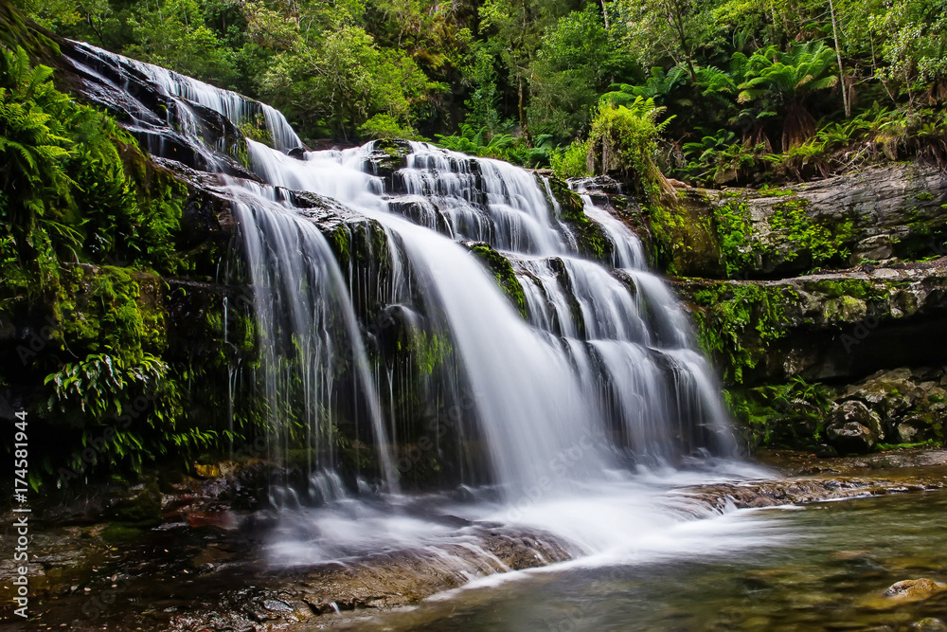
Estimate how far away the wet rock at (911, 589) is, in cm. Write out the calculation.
Edge pixels: (883, 593), (946, 587)
Real size ~ 33.7 cm
Size in pixels = sqrt((946 - 883)**2 + (593 - 587)**2) = 63 px
Focal length ~ 590 px
Distance from the camera = focal length * real size / size in pixels = 590 * 33.7 / 63 = 315.6 cm
